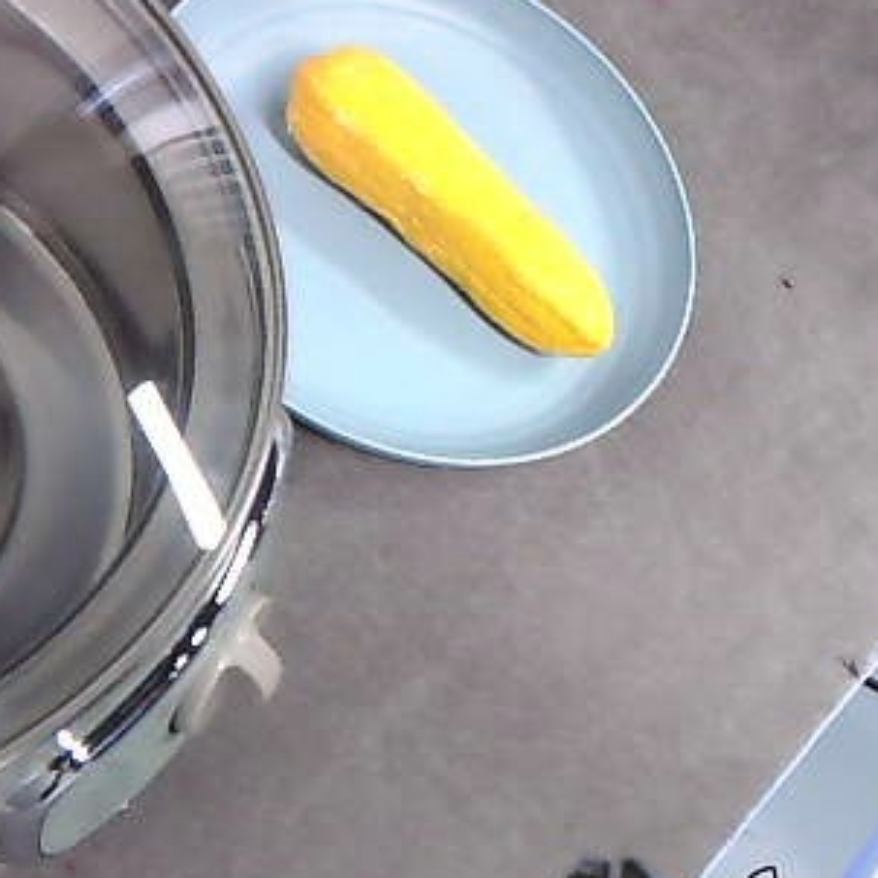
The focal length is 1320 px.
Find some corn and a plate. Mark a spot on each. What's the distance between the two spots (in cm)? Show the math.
Corn: at (449, 196), depth ≈ 44.0 cm
Plate: at (632, 277), depth ≈ 49.3 cm
Offset across the image ≈ 6.3 cm
Depth offset = 49.3 − 44.0 = 5.3 cm
Total distance = √(offset across the image² + depth offset²) = √(6.3² + 5.3²) = 8.2 cm
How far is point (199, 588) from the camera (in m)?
0.276
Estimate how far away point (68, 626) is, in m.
0.265
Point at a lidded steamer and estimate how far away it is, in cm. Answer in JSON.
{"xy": [94, 783], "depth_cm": 29.0}
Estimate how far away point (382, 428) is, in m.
0.439
